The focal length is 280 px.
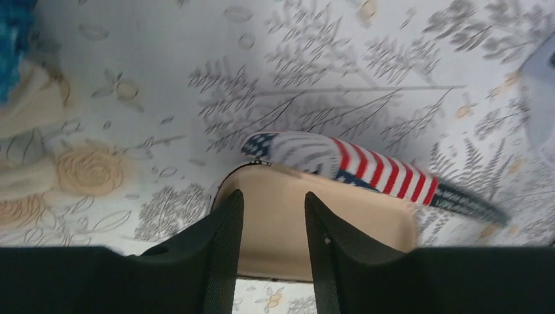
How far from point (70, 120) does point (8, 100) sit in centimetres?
2.7

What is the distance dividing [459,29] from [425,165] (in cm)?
9.1

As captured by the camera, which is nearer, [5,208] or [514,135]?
[5,208]

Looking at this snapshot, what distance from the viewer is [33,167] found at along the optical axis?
110 millimetres

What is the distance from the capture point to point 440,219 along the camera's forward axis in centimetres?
24.7

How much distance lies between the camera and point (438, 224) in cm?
25.0

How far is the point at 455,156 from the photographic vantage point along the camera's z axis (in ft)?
0.69

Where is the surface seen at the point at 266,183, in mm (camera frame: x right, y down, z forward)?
(-7, 13, 158)

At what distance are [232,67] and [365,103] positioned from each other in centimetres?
7.8

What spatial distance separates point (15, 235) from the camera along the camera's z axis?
0.435 ft

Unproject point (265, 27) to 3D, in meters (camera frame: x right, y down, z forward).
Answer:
(-0.006, -0.059, 0.124)

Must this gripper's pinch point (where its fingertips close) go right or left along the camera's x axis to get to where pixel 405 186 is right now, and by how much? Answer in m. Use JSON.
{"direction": "right", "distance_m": 0.078}

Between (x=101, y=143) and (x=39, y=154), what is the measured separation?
23mm

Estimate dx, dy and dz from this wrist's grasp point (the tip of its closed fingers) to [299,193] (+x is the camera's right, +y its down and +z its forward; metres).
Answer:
(0.014, 0.002, 0.019)

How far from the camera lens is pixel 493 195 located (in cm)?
25.7

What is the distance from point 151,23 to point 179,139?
0.05 m

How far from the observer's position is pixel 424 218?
0.780ft

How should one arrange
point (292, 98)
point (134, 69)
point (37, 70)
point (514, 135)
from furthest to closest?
point (514, 135) → point (292, 98) → point (134, 69) → point (37, 70)

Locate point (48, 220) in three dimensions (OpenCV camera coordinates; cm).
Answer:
(-11.1, 2.9, 13.5)

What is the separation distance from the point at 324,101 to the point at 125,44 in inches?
3.75

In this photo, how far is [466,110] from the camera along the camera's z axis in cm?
19.0

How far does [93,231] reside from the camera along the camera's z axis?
0.14 m

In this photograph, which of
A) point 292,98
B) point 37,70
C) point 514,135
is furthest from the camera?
point 514,135

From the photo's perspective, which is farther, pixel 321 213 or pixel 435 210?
pixel 435 210

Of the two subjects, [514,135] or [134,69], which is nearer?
[134,69]

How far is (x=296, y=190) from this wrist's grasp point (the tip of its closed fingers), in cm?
2.2

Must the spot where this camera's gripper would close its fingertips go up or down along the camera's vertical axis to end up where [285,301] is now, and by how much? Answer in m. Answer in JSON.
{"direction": "down", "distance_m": 0.099}
